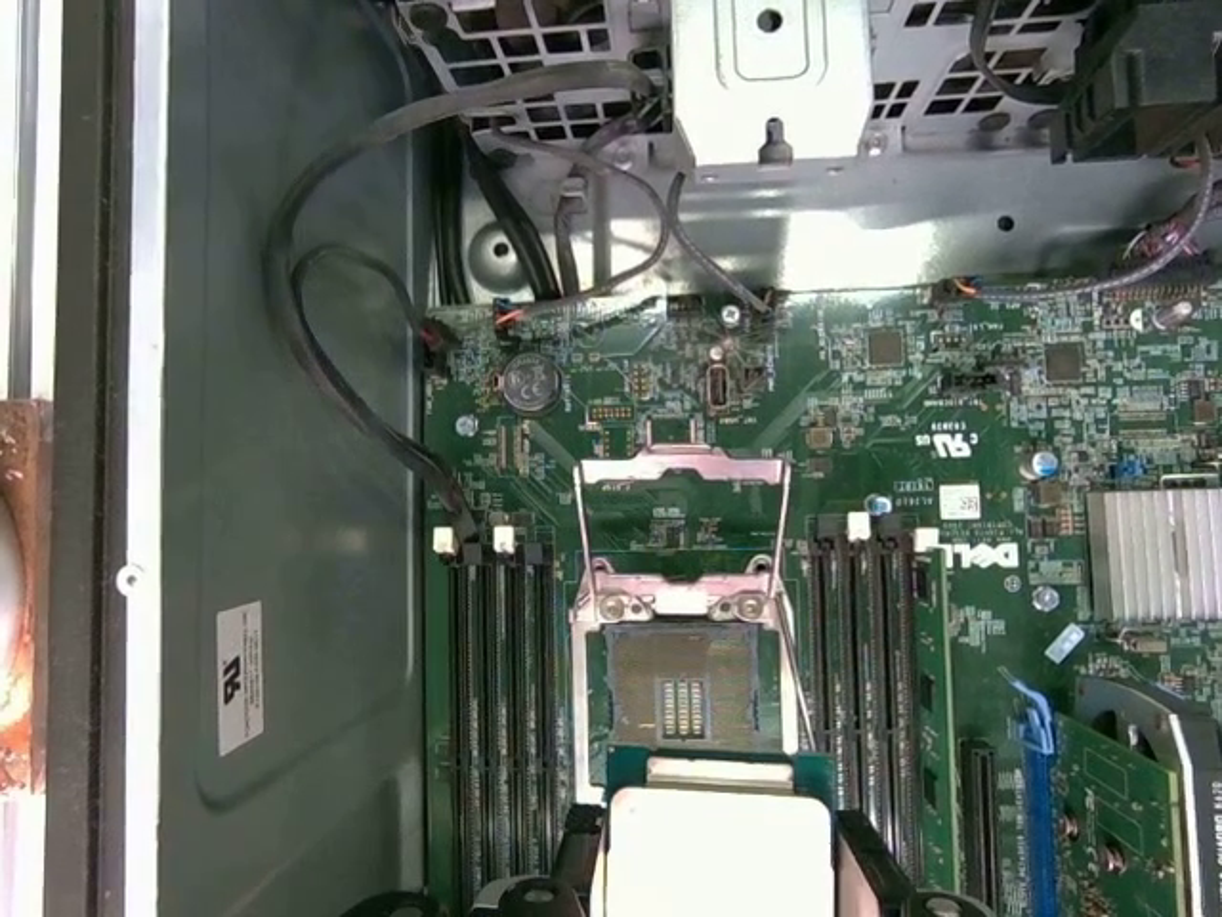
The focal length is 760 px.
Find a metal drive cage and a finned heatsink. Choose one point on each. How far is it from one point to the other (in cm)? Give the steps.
Metal drive cage: pixel (802, 115), depth ≈ 18.4 cm
Finned heatsink: pixel (1156, 554), depth ≈ 23.9 cm
Difference across the image ≈ 17.0 cm
Depth difference = 23.9 − 18.4 = 5.5 cm
Total distance = √(difference across the image² + depth difference²) = √(17.0² + 5.5²) = 17.9 cm
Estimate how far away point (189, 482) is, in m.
0.146
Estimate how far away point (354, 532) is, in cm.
22.2
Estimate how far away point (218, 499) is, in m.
0.155
